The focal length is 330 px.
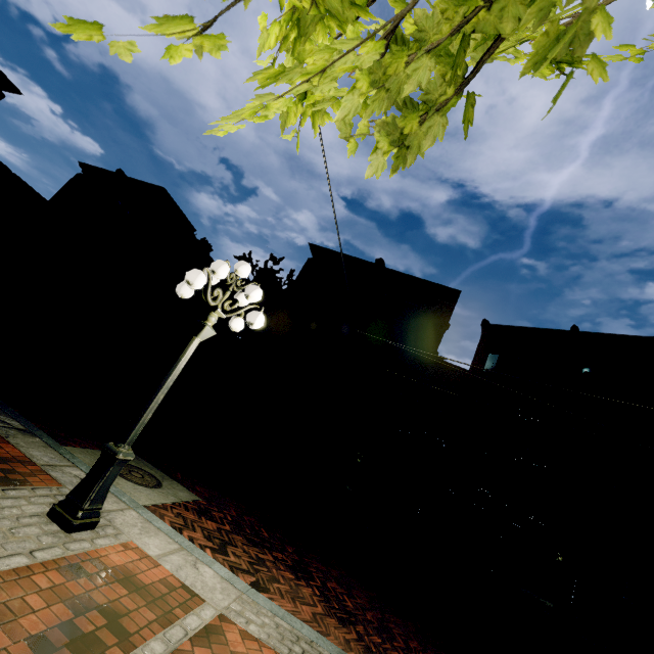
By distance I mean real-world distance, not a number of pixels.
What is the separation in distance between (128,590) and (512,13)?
4634mm

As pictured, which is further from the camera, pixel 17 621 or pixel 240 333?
pixel 240 333

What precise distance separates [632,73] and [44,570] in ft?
372

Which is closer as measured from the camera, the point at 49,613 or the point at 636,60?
the point at 636,60

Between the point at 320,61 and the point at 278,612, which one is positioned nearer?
the point at 320,61

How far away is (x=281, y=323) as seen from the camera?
19.0 m

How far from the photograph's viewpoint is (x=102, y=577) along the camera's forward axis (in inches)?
122

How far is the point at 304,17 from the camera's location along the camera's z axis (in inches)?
45.7

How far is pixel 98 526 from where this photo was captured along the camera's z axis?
3.81 metres

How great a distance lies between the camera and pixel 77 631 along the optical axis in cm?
245

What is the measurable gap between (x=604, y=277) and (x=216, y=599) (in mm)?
97344

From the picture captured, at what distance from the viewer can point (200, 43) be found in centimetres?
70

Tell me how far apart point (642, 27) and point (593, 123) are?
59.8ft

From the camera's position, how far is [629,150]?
240 feet

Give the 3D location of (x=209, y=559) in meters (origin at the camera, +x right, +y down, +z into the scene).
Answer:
(-1.57, 3.12, 4.39)

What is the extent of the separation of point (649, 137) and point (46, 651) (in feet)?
356

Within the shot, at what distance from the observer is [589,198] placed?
254ft

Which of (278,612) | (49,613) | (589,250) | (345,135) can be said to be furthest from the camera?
(589,250)

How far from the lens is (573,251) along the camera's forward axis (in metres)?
78.6

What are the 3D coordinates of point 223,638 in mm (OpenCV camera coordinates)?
(-997, 2992, 3145)

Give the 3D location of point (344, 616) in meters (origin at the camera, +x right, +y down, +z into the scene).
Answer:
(0.28, 4.61, 5.20)

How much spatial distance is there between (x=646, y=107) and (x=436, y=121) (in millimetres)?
108838

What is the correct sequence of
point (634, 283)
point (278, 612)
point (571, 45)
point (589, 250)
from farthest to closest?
point (589, 250) > point (634, 283) > point (278, 612) > point (571, 45)
